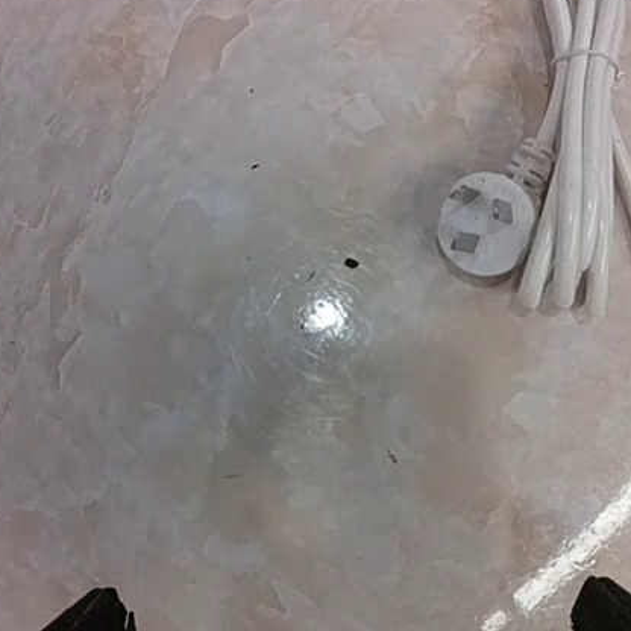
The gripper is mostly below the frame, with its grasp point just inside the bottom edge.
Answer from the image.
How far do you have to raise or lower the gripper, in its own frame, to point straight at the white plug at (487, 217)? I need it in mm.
53 mm up

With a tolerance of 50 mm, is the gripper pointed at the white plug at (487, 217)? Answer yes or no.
No

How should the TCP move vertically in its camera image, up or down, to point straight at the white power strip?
Up

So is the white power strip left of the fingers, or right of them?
Right

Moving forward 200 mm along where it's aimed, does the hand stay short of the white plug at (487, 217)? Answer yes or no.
No

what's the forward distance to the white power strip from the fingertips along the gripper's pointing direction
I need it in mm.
Approx. 100 mm

